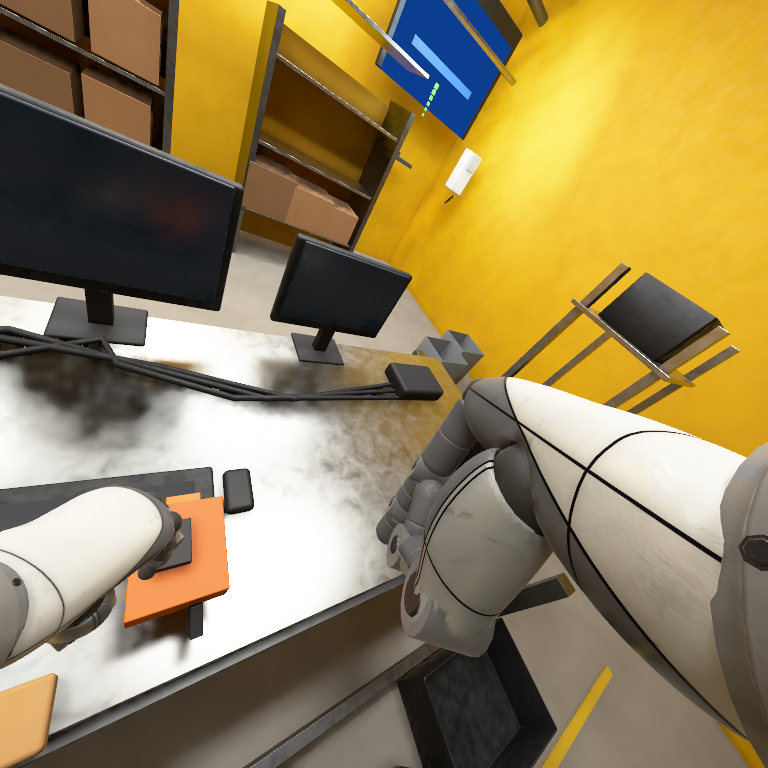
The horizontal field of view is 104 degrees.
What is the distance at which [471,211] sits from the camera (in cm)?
393.6

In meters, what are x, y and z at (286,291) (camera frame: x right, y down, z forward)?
(-0.352, -0.333, 1.072)

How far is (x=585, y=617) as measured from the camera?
2120 mm

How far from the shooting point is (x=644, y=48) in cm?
256.3

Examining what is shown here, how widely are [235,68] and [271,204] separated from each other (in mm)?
1468

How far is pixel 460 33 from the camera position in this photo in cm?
297.1

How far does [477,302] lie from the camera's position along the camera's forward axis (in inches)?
149.47

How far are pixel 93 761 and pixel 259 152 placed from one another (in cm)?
391.9

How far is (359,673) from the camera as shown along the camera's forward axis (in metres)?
1.29

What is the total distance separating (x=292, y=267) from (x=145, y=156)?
0.43 m

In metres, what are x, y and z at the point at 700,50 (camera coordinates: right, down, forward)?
(2.437, -2.568, 2.289)

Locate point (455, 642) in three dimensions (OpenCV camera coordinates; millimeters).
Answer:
(21, 76, 87)

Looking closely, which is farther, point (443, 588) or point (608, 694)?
point (608, 694)

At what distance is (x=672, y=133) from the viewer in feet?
7.86

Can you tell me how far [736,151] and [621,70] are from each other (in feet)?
4.45

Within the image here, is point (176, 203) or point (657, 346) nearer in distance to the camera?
point (176, 203)

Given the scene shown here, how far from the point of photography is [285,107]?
2.71 meters

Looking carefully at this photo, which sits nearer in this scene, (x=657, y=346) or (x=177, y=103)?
(x=657, y=346)

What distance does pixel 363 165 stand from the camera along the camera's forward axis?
10.826 feet

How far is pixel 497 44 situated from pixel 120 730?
5.55 m

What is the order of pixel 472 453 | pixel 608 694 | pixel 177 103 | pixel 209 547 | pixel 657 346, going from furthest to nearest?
1. pixel 177 103
2. pixel 608 694
3. pixel 657 346
4. pixel 209 547
5. pixel 472 453

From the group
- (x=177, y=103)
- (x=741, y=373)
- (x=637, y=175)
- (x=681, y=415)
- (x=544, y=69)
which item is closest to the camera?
(x=741, y=373)

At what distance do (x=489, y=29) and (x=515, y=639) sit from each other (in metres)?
5.28
